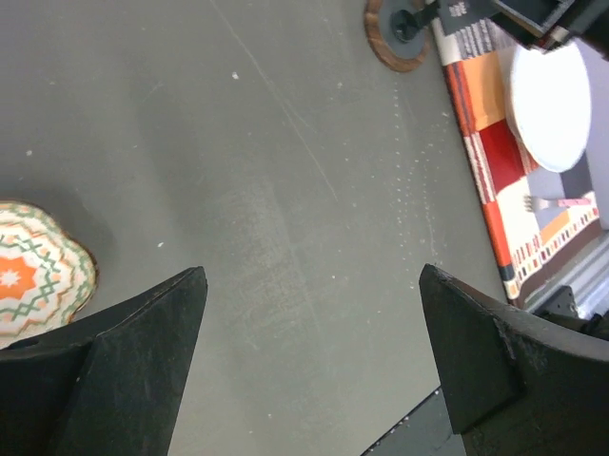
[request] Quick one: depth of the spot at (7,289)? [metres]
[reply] 0.238 metres.
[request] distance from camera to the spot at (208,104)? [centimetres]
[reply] 31.4 centimetres.
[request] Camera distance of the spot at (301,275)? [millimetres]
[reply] 357 millimetres.
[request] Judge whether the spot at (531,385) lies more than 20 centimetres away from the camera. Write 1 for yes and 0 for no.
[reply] 0
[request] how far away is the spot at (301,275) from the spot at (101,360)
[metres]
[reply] 0.283 metres.
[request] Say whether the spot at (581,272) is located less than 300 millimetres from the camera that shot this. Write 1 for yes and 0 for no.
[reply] 0
